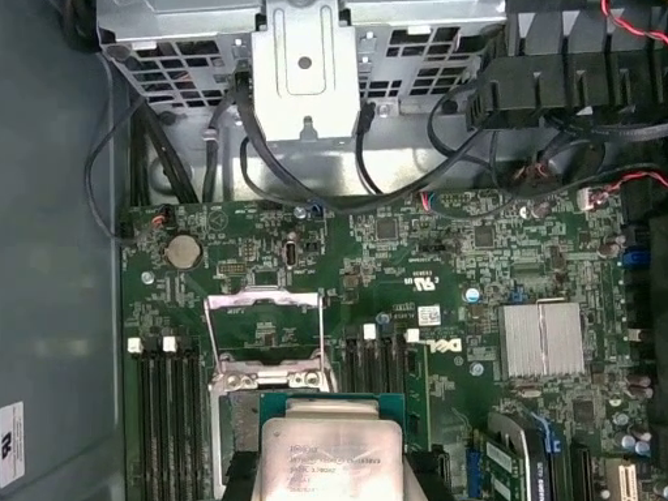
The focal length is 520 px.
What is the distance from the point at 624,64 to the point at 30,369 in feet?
0.987

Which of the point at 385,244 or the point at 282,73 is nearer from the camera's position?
the point at 282,73

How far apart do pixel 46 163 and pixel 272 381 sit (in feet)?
0.536

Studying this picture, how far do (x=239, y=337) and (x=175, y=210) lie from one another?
87 millimetres

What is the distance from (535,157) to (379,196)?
9.3cm

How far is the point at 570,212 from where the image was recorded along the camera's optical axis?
12.61 inches

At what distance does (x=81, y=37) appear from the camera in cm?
26.1

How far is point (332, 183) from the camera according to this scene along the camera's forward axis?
13.07 inches

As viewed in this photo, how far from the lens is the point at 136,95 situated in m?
0.307

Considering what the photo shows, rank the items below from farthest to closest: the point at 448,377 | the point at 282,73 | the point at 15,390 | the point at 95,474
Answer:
1. the point at 448,377
2. the point at 95,474
3. the point at 282,73
4. the point at 15,390

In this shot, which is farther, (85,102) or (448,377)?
(448,377)

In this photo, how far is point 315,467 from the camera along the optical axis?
0.153 meters

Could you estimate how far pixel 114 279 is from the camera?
302 millimetres

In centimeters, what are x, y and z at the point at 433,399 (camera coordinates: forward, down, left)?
(30.5, 8.8, -5.9)

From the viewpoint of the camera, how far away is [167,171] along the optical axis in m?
0.324

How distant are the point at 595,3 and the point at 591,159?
3.85 inches

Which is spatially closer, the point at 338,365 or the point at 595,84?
the point at 595,84

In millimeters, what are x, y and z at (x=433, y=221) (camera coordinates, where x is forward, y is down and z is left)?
(317, -17, -60)

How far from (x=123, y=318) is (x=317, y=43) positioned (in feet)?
0.631

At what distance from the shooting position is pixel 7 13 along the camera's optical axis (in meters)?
0.200

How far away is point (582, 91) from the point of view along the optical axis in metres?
0.252

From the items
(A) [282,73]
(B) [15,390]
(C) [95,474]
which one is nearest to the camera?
(B) [15,390]

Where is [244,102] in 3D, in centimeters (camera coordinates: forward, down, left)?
(25.2, -7.2, 4.3)
